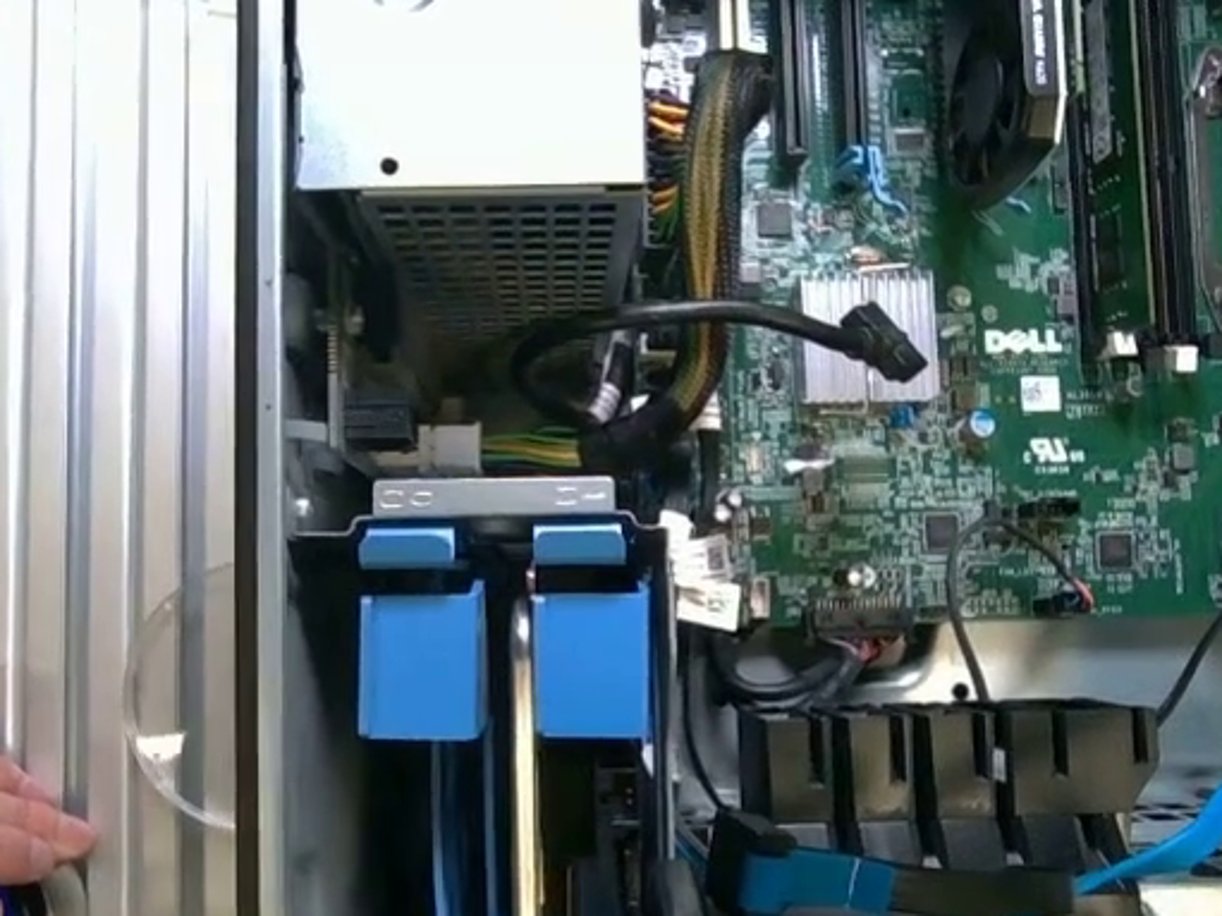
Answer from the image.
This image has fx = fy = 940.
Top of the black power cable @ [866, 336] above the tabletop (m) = 0.090
